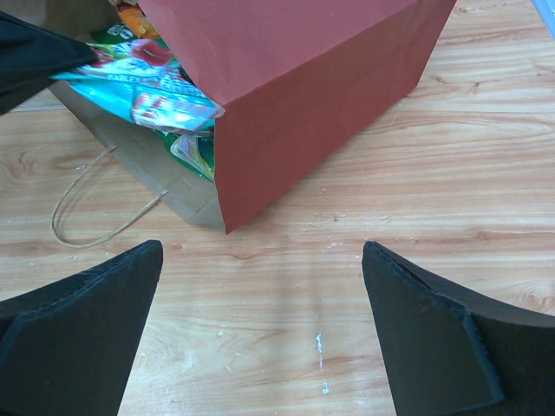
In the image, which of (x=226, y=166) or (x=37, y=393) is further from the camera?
(x=226, y=166)

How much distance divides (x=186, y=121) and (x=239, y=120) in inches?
2.26

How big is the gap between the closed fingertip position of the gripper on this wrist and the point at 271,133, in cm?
8.1

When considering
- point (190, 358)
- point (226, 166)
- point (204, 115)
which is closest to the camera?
point (226, 166)

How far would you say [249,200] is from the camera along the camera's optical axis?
0.24 m

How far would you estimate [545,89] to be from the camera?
0.35m

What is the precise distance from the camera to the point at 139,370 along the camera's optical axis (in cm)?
25.5

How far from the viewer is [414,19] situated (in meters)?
0.24

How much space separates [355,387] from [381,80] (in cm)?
23.6

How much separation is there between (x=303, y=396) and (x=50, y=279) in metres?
0.23

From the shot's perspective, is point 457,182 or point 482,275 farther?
point 457,182

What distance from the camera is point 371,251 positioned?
0.453 feet

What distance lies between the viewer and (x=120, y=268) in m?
0.11

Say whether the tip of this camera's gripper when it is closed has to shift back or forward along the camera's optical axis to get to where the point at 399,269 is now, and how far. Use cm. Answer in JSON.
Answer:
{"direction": "back", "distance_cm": 4.1}

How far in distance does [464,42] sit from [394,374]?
41.0 cm

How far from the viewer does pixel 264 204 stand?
0.27 m

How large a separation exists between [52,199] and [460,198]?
15.22 inches

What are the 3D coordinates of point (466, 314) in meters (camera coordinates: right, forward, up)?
(0.041, 0.071, -0.023)

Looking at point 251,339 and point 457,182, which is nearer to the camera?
point 251,339

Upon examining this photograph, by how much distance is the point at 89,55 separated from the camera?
0.786ft

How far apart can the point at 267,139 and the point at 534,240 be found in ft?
0.80

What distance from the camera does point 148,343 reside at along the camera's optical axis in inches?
10.36

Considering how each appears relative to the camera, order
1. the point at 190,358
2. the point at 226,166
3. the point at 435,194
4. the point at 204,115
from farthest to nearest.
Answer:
the point at 435,194 → the point at 190,358 → the point at 204,115 → the point at 226,166

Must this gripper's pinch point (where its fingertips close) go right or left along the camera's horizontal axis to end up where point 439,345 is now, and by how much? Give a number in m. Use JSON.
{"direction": "right", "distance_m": 0.046}

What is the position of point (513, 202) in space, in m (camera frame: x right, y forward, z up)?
(0.211, 0.295, 0.003)

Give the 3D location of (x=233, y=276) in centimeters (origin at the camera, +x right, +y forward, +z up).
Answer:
(-3.5, 28.3, -5.9)

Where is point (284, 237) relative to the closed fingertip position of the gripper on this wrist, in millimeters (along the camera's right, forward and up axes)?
(15, 146, -8)
